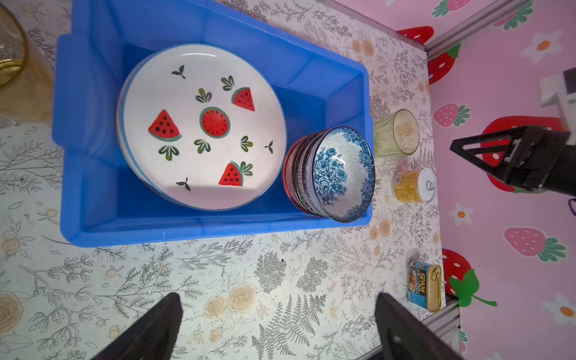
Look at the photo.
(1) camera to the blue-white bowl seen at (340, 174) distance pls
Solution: 31.4 centimeters.
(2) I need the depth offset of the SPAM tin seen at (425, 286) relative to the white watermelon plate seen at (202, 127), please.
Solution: 20.1 centimeters.
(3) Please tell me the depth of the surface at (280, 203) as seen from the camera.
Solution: 35.2 centimeters.
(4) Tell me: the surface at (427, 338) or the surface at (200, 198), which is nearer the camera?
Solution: The surface at (427, 338).
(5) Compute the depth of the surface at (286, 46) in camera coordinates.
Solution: 27.5 centimeters.
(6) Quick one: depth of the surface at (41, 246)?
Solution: 22.5 centimeters.
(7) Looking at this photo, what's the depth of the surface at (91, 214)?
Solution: 18.6 centimeters.
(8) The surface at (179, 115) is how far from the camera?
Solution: 26.2 centimeters.
